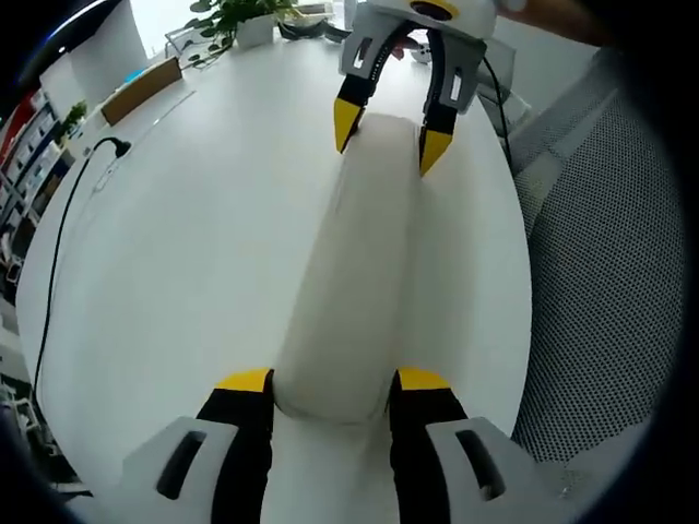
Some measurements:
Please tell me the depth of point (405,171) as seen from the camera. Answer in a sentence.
It's about 139 mm away.
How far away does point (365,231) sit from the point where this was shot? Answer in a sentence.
It's about 114 mm away.
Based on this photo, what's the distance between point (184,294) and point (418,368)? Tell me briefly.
About 166 mm.
